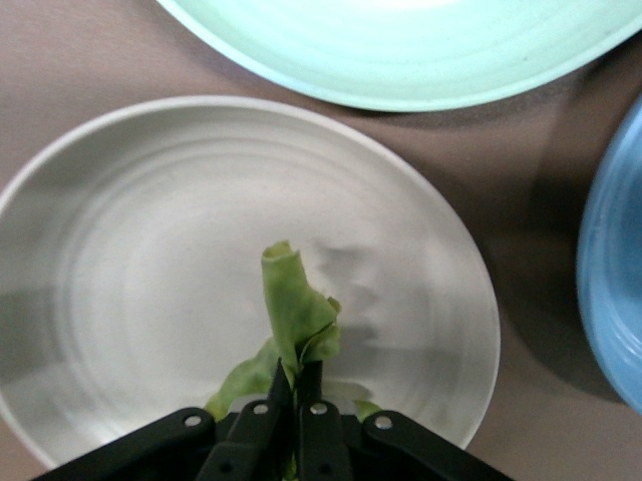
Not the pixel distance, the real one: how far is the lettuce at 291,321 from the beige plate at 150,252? 0.063 m.
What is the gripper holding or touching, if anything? A green lettuce-like leaf
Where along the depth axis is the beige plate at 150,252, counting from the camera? 0.154 m.
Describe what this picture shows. A black gripper holds a green leaf over a whitish plate on a brownish surface, with parts of a mint green dish and a blue dish also in view.
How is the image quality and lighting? Slightly soft and grainy, with visible shadows
